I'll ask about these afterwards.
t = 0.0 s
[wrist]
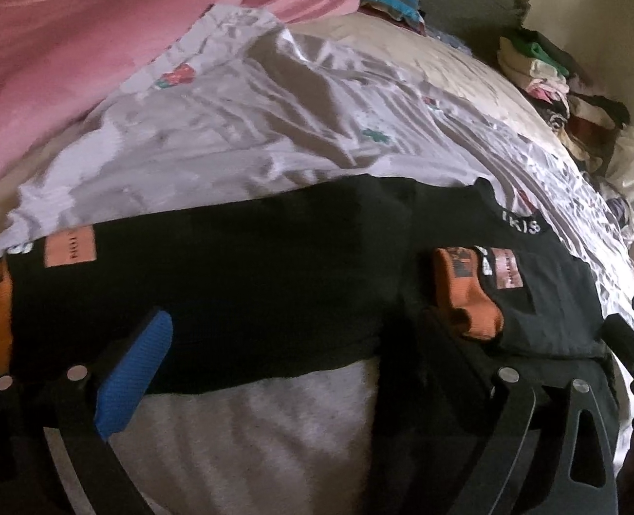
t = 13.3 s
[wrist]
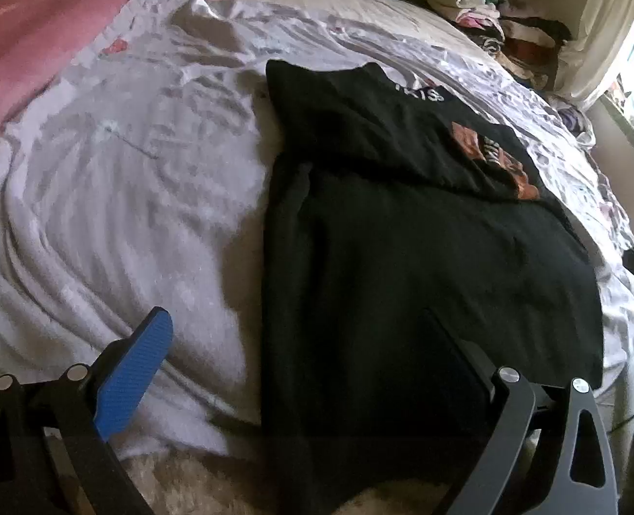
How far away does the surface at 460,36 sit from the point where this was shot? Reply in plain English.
1006 mm or so.
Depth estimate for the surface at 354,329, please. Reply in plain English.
Its depth is about 172 mm.
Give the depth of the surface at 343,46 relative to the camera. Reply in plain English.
The surface at 343,46 sits about 477 mm away.
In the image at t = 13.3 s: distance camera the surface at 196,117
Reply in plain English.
Roughly 258 mm from the viewpoint.
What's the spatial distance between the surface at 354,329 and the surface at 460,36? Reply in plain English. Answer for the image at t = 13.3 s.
roughly 1505 mm
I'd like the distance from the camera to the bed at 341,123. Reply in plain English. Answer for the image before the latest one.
Close to 334 mm.
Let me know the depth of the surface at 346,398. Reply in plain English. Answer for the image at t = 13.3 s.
154 mm, roughly.
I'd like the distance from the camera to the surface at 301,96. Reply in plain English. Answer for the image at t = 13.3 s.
Roughly 273 mm from the viewpoint.
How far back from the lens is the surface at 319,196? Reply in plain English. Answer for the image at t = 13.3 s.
217 mm.
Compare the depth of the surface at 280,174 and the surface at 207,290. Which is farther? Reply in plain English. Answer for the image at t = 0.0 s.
the surface at 280,174
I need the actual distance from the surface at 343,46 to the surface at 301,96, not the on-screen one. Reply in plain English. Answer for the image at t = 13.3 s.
Estimated: 327 mm.
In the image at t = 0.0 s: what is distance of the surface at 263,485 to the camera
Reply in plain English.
It's about 127 mm away.
